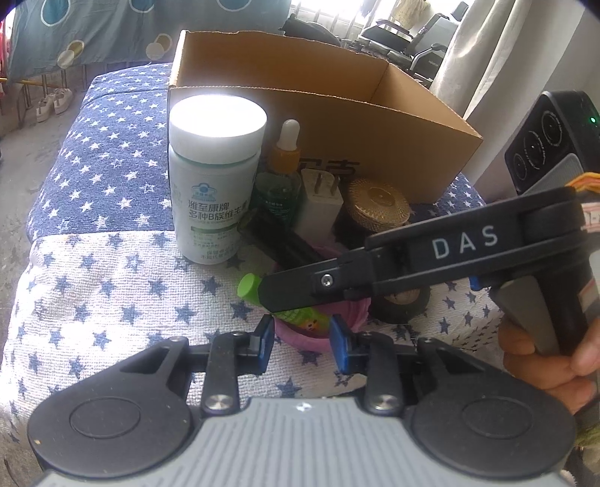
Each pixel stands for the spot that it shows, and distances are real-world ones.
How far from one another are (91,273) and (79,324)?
0.129 feet

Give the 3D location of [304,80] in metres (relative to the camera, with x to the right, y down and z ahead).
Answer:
(0.004, -0.252, 0.348)

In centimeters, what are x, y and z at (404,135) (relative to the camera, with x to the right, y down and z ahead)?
(9.0, -10.4, 21.6)

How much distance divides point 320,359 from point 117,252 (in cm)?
16.7

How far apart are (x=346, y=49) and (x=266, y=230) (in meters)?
0.34

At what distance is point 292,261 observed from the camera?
6.19 inches

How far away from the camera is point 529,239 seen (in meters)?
0.07

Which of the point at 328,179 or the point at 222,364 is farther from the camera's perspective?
the point at 328,179

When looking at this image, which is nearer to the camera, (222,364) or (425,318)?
(222,364)

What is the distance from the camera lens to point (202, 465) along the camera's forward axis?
0.04 metres

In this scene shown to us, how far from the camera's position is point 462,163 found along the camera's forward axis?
27.7 cm

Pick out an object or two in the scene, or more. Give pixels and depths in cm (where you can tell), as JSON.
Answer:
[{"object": "spotted hanging cloth", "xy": [112, 30]}, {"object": "wheelchair", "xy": [405, 41], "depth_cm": 136.2}, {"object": "pale curtain", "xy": [498, 56], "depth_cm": 64.8}]

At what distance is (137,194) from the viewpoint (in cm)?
21.4

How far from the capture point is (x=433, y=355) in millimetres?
78

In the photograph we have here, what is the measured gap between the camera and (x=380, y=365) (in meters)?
0.08

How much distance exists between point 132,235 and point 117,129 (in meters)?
0.18

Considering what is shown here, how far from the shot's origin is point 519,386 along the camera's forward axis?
52 mm

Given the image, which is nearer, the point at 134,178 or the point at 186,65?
the point at 134,178
